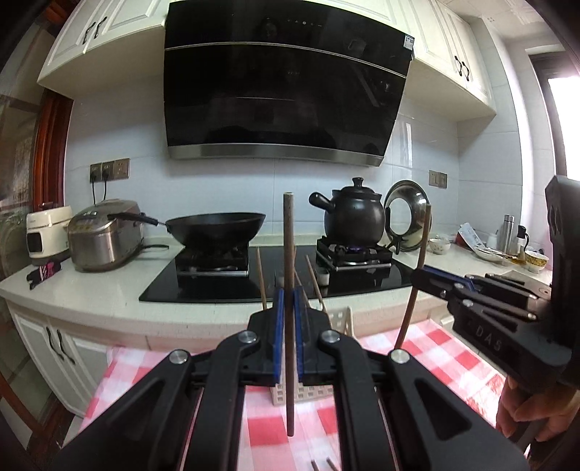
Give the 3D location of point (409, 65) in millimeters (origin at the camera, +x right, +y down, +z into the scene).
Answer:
(471, -681, 584)

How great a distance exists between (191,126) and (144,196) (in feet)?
1.29

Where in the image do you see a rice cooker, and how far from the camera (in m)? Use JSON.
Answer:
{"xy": [105, 236], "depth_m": 0.523}

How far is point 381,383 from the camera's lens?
0.199 ft

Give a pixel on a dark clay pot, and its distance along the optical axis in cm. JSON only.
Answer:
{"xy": [353, 214], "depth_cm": 65.6}

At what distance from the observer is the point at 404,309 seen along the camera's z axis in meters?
0.47

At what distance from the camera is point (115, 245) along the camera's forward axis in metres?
0.56

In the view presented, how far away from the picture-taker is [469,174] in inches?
40.91

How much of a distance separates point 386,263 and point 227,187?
2.252ft

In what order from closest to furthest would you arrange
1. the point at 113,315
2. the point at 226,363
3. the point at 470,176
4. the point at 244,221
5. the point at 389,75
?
1. the point at 226,363
2. the point at 113,315
3. the point at 244,221
4. the point at 389,75
5. the point at 470,176

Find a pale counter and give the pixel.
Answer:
[91,294]

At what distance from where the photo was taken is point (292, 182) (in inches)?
37.53

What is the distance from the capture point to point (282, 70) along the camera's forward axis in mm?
599

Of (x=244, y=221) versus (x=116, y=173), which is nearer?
(x=244, y=221)

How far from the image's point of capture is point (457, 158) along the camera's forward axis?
1.10 metres

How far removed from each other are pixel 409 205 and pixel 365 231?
31.4cm

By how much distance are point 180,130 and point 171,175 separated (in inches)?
8.91

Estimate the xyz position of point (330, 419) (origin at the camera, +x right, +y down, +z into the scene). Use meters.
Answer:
(0.065, 0.287, 0.265)

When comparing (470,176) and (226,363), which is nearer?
(226,363)

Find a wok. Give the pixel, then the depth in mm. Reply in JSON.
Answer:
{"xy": [218, 226], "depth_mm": 527}

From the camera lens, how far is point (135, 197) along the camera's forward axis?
82.3cm
